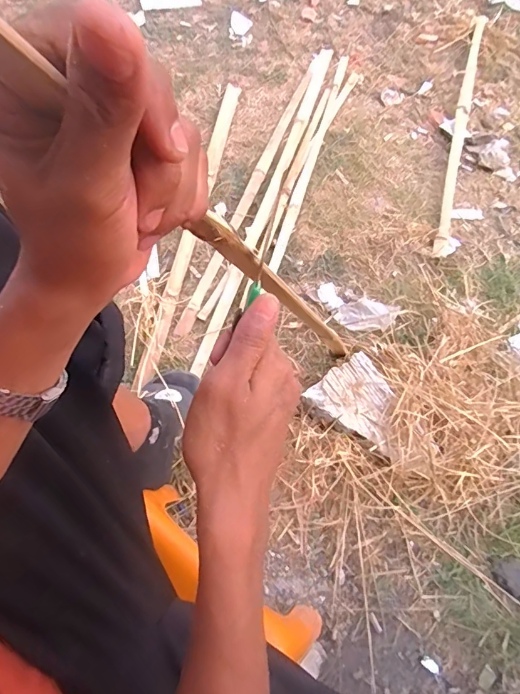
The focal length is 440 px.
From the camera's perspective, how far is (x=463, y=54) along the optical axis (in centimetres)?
115.1

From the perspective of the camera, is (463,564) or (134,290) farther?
(134,290)

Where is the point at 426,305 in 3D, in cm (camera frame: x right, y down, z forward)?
(32.6, -8.1, 85.7)

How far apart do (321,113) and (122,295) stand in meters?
0.65

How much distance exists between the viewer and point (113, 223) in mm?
149

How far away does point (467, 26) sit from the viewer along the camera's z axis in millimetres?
1180

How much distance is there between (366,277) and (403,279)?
0.07 metres

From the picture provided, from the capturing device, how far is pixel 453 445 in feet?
2.24

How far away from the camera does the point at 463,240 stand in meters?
0.93

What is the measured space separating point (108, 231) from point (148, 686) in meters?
0.35

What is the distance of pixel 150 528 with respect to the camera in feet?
1.46

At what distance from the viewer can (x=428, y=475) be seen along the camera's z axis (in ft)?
2.27

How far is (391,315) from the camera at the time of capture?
2.700ft

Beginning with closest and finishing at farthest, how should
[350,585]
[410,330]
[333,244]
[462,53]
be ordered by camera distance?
[350,585] < [410,330] < [333,244] < [462,53]

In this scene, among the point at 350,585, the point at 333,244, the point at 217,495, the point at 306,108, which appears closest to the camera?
the point at 217,495

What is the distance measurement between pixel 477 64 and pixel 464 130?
0.23m

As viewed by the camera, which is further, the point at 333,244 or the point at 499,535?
the point at 333,244

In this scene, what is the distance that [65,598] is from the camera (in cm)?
35.4

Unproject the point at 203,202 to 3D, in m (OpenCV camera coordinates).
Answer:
(-0.024, -0.060, 0.185)

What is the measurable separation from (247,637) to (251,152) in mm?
999

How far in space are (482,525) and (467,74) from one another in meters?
1.08

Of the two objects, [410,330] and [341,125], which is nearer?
[410,330]

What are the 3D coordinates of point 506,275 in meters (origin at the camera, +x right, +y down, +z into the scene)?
(0.497, -0.145, 0.885)
